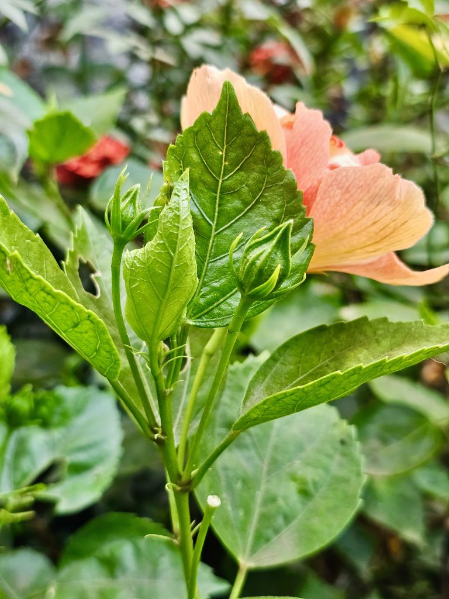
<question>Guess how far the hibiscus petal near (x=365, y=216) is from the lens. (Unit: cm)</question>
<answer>24.4 cm.</answer>
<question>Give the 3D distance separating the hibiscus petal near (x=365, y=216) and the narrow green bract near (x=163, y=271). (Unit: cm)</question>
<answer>6.5 cm.</answer>
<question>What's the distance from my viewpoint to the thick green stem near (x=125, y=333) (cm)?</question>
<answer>23.9 cm.</answer>
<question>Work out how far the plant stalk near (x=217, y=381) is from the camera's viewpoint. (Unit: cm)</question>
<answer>23.7 cm.</answer>
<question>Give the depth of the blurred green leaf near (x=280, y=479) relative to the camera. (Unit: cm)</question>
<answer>33.5 cm.</answer>
